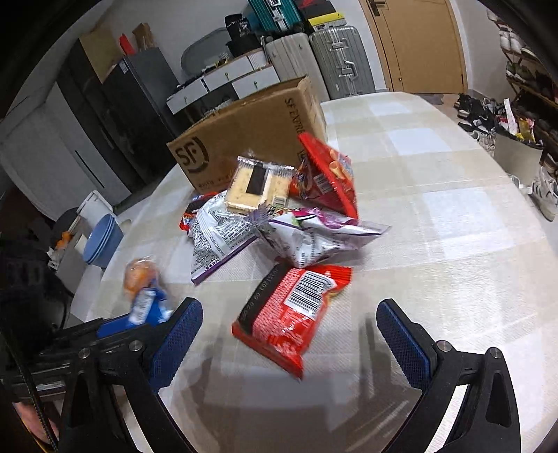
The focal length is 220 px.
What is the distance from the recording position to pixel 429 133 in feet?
0.768

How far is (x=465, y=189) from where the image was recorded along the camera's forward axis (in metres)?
0.157

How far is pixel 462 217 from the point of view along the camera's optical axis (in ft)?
0.469

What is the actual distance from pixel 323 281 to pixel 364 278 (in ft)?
0.109

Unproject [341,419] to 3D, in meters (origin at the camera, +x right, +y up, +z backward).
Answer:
(0.032, -0.108, -0.093)

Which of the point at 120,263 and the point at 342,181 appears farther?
the point at 120,263

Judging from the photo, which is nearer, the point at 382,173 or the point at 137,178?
the point at 382,173

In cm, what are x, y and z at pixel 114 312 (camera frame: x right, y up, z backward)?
(-26.3, -10.8, -23.1)

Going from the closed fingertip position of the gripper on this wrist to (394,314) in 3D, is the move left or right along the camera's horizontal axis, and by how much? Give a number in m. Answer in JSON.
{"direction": "right", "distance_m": 0.049}

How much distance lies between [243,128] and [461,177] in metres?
0.248

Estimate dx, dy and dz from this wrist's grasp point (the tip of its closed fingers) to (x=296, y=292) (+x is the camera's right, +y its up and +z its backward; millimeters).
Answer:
(4, 3, -7)

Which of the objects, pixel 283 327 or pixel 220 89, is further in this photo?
pixel 220 89

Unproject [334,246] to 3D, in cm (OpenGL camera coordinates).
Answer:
(3.1, -0.4, -14.1)

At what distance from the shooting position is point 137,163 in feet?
6.492

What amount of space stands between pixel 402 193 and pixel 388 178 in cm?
2.9

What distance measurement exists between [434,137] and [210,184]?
13.06 inches

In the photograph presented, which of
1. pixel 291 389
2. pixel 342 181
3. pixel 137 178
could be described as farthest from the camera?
pixel 137 178

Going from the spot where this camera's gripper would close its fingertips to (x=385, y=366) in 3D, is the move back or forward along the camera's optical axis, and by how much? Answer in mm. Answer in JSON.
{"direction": "back", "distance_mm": 23}

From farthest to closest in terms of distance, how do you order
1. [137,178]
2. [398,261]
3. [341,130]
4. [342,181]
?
[137,178], [341,130], [342,181], [398,261]

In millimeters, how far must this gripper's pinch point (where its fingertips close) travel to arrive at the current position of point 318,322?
28

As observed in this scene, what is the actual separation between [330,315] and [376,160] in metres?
0.191

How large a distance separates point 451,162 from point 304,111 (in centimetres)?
18.0

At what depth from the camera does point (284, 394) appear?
115 millimetres

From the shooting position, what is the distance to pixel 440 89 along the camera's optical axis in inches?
50.92

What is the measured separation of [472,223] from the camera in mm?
135

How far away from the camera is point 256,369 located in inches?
5.22

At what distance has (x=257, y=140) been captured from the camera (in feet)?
0.730
